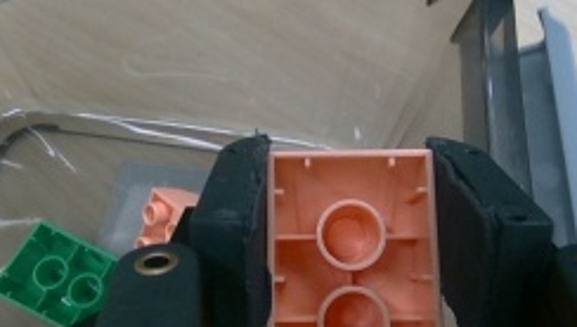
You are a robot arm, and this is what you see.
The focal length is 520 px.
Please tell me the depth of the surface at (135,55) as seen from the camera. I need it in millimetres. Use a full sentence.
From where the picture was taken, the surface at (135,55) is about 290 mm away.
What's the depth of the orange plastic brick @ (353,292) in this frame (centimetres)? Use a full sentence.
The distance from the camera to the orange plastic brick @ (353,292) is 8.9 cm.
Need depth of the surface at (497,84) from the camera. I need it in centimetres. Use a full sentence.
From the viewpoint of this photo, the surface at (497,84) is 13.0 cm away.
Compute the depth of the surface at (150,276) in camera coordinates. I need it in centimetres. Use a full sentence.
The surface at (150,276) is at a depth of 6.7 cm.
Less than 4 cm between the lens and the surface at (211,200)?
no
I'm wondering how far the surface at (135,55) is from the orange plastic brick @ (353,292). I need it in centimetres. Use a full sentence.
The direct distance between the orange plastic brick @ (353,292) and the surface at (135,55) works out to 23.9 cm.
